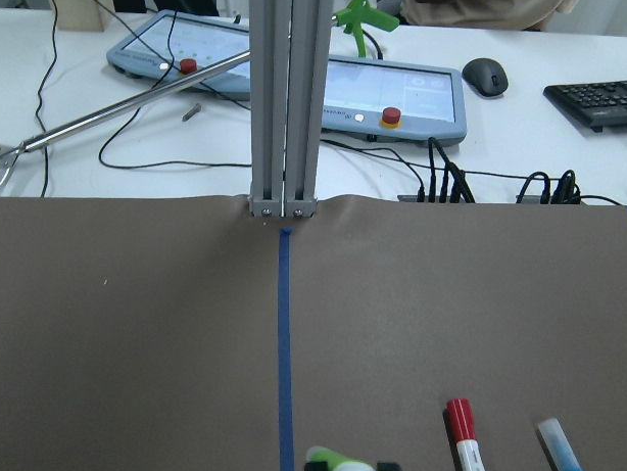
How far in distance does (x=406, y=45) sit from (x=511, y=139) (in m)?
0.389

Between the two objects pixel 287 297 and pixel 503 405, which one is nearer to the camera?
pixel 503 405

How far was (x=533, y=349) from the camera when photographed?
40.5 cm

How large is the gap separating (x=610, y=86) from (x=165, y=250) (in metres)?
0.913

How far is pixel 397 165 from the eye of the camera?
758mm

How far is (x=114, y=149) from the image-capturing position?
2.428 feet

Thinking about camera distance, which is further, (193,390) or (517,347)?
(517,347)

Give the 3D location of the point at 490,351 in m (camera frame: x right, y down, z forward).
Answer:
(0.150, 0.099, 0.400)

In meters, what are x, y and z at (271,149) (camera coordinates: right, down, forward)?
(-0.038, -0.077, 0.422)

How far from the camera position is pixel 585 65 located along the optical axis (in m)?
1.095

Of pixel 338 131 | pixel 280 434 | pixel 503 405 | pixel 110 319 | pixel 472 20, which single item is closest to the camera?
pixel 280 434

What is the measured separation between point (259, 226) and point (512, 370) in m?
0.269

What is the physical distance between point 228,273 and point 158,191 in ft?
0.969

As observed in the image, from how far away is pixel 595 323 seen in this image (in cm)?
43.0

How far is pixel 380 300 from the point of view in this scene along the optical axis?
432 mm

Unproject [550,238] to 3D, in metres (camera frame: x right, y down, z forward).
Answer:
(0.257, 0.003, 0.511)

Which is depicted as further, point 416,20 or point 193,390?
point 416,20

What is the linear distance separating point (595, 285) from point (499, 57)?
0.792 meters

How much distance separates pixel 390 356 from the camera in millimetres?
391

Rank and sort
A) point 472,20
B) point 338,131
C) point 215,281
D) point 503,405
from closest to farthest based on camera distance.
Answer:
1. point 503,405
2. point 215,281
3. point 338,131
4. point 472,20

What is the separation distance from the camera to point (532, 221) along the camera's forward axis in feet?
1.742

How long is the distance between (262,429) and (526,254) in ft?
1.055

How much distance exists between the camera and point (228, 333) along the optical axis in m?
0.395
